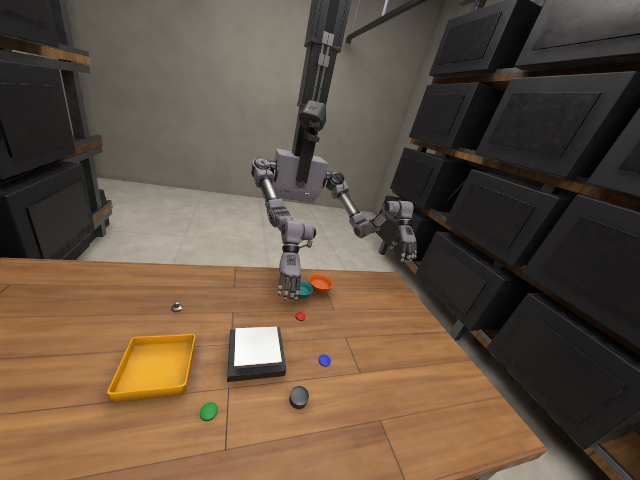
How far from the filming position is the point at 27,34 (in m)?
1.25

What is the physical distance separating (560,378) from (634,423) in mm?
346

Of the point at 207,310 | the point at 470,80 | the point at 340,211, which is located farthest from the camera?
the point at 340,211

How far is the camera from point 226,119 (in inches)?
139.33

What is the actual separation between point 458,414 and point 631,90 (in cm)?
180.2

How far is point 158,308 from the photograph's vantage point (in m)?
0.79

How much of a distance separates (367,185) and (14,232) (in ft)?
13.96

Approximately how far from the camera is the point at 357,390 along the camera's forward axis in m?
0.69

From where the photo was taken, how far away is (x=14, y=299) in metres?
0.70

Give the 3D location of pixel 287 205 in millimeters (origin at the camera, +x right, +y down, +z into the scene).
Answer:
(-548, -581, 4203)

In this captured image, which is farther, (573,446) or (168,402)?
(573,446)

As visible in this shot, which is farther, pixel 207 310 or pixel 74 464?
pixel 207 310

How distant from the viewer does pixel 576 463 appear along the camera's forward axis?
58.29 inches

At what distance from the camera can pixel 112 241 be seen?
232.5 cm

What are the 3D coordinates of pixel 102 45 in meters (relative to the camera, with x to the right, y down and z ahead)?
(-2.504, -2.239, 2.871)

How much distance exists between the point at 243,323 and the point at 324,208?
149.38 inches

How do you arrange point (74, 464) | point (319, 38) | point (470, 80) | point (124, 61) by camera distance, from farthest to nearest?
point (124, 61) → point (470, 80) → point (319, 38) → point (74, 464)

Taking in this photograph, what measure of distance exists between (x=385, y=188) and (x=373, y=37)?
7.304ft

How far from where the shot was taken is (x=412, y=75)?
3885 mm

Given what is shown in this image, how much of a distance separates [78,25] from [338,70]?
3.05 metres

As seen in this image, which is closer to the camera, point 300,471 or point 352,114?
point 300,471

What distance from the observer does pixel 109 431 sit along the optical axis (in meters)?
0.50

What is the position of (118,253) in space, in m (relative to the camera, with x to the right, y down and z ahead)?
(-1.776, 0.119, 2.197)
